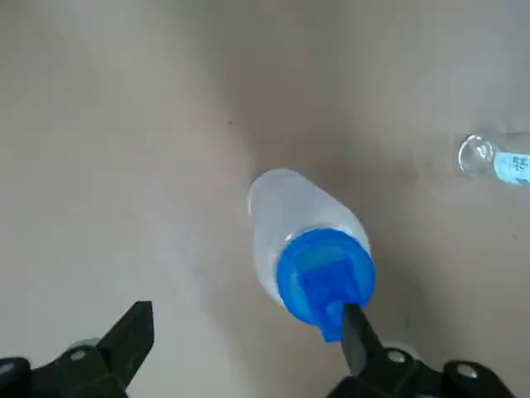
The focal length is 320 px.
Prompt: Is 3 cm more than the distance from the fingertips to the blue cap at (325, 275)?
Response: no

